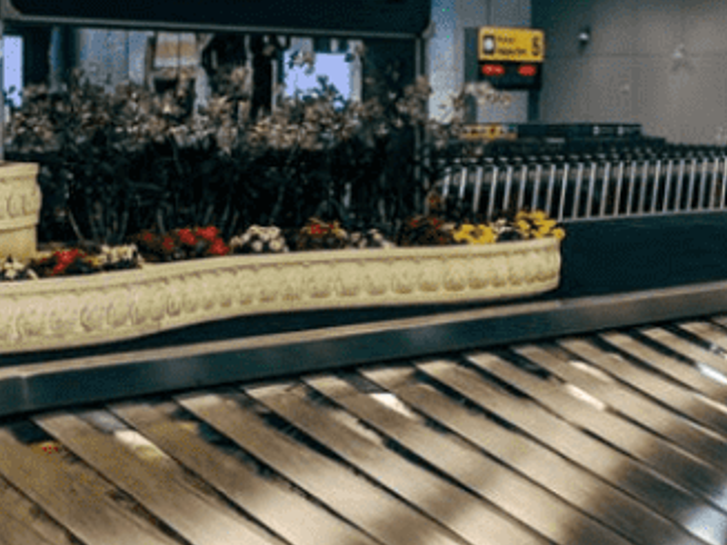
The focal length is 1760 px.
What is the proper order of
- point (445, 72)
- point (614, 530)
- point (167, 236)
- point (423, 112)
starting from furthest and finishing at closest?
1. point (445, 72)
2. point (423, 112)
3. point (167, 236)
4. point (614, 530)

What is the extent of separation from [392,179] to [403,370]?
60.5 inches

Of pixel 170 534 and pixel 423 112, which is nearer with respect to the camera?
pixel 170 534

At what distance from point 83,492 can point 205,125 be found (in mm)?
2529

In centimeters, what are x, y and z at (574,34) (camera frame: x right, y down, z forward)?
(457, -518, 3865)

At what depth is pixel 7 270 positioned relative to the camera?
15.2ft

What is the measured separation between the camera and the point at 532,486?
4.68 meters

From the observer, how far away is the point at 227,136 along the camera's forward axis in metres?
6.11

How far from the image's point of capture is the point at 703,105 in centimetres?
3684

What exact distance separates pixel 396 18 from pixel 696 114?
102ft

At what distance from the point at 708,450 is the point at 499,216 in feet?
5.57

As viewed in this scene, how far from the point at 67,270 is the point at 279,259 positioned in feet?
3.06

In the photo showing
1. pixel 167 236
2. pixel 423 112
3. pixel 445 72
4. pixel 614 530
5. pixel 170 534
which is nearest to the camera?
pixel 170 534

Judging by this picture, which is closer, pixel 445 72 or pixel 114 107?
pixel 114 107

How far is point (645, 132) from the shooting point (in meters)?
37.7

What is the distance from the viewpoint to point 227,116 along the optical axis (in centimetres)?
608

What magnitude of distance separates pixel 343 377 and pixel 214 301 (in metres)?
0.68

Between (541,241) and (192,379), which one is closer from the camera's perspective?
(192,379)

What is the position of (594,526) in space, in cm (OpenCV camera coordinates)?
(59, 65, 460)

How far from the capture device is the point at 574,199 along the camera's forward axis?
18.0m

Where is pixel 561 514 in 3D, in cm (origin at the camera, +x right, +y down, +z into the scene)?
(50, 62, 459)

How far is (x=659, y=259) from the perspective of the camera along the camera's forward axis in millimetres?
7739

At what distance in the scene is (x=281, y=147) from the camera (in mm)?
6204
